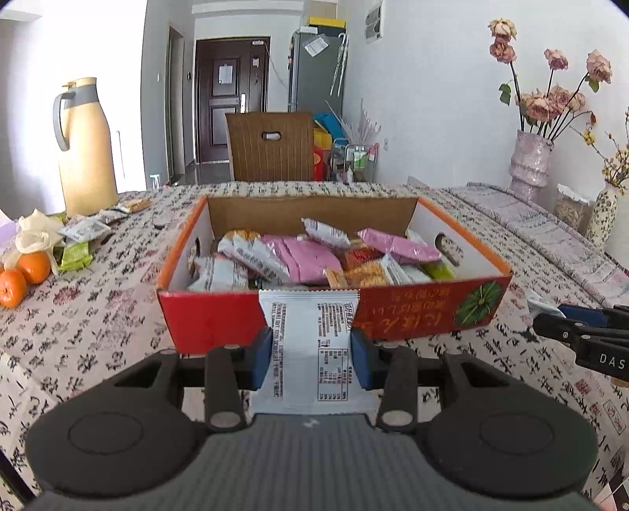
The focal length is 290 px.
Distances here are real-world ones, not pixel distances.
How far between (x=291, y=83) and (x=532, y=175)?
2732mm

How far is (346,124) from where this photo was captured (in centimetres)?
271.0

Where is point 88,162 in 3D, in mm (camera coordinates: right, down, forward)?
(-470, -208, 459)

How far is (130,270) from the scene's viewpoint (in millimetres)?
340

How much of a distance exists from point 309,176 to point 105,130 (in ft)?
3.05

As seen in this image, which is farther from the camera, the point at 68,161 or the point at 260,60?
the point at 260,60

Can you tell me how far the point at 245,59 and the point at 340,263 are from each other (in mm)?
4760

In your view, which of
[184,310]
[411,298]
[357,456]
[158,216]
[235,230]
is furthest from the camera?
[158,216]

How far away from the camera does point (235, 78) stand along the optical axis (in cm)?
385.5

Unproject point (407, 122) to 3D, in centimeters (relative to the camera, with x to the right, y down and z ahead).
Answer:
(58.5, -85.2, 159.3)

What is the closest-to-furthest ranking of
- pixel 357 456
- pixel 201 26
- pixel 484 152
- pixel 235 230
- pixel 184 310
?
pixel 357 456 → pixel 184 310 → pixel 235 230 → pixel 484 152 → pixel 201 26

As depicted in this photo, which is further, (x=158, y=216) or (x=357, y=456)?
(x=158, y=216)

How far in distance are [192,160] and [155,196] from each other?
4066 millimetres

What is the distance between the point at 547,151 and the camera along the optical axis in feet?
1.93

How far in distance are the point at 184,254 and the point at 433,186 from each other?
4.684 ft

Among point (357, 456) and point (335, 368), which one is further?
point (335, 368)

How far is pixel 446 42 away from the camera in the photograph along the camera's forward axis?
1054mm

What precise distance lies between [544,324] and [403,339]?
0.439ft

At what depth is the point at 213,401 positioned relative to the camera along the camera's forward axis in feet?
0.21

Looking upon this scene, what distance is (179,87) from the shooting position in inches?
123.09

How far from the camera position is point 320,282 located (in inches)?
10.83

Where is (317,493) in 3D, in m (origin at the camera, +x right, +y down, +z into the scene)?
(0.001, 0.039, 0.038)

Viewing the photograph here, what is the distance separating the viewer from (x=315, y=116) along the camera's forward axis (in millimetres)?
2777
